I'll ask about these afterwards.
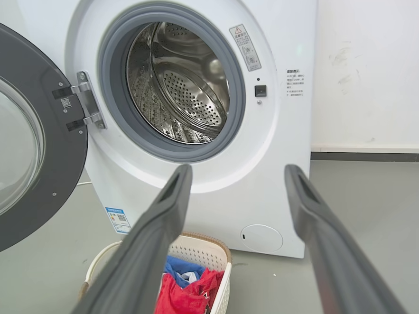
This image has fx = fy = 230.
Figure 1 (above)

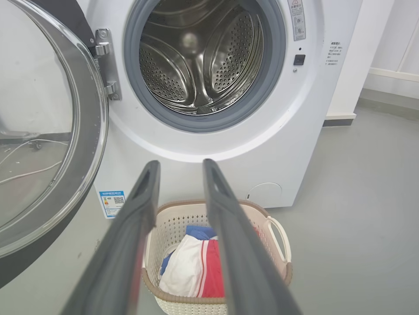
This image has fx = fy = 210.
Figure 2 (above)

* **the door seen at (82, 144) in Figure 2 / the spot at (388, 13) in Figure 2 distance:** 1.38 meters
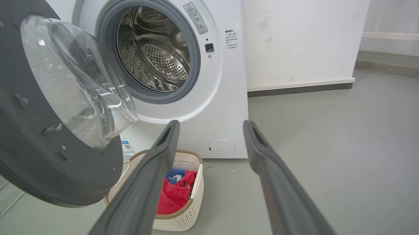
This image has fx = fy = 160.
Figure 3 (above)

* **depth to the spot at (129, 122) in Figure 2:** 0.50 meters
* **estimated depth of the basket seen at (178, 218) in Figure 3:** 0.43 meters
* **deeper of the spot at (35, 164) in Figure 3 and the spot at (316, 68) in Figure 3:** The spot at (316, 68) in Figure 3
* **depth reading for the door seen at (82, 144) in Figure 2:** 0.34 meters
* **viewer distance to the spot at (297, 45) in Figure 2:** 0.46 meters
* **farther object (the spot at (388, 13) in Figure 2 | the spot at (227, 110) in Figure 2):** The spot at (388, 13) in Figure 2
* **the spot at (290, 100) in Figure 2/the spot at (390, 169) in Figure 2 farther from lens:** The spot at (390, 169) in Figure 2
